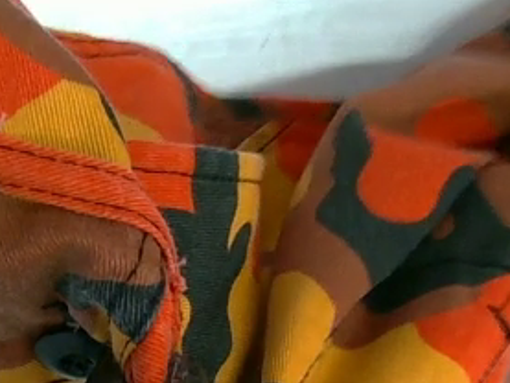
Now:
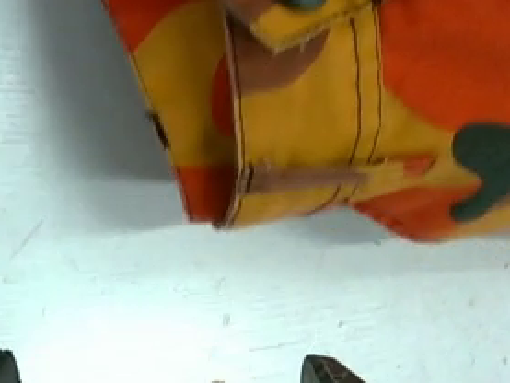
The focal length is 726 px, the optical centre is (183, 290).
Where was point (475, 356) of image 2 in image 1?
out of view
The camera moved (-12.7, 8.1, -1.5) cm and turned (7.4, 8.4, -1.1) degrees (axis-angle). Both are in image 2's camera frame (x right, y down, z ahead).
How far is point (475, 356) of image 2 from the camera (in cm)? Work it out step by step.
In image 1: out of view, so can't triangulate
Depth by eye: about 39.7 cm
